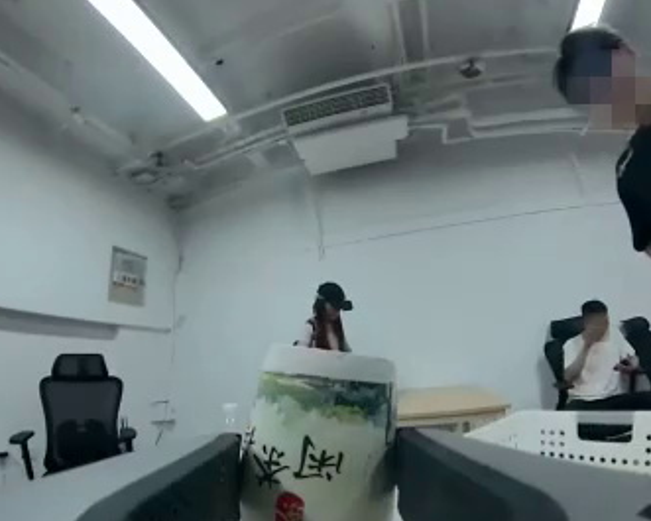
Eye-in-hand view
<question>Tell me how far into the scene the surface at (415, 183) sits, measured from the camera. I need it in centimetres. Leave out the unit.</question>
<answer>282.9</answer>
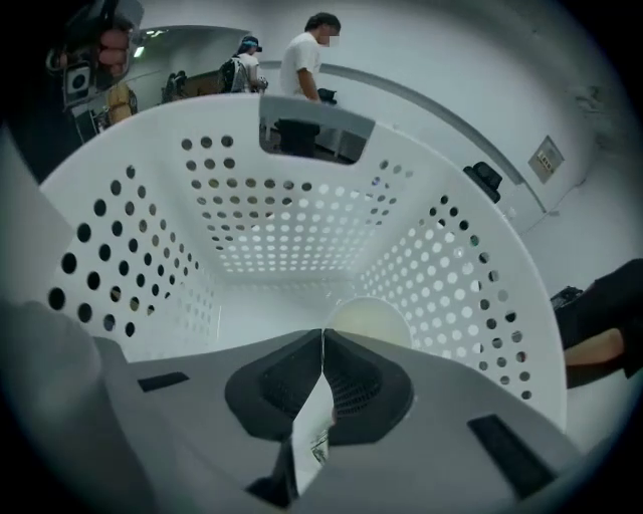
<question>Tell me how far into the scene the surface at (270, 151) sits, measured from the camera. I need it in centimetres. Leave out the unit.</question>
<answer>211.6</answer>
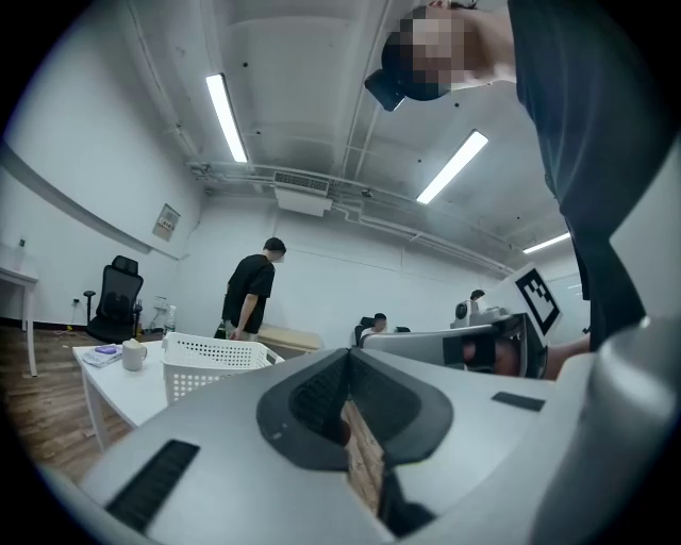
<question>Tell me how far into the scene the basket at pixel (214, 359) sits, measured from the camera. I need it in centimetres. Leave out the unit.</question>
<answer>44.7</answer>
